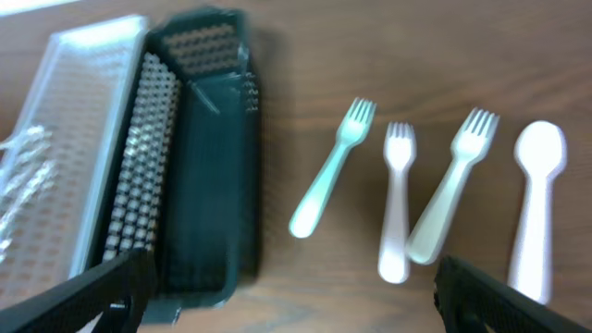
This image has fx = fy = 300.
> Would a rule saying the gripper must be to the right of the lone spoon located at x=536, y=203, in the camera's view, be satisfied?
no
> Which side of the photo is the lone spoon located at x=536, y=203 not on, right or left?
left
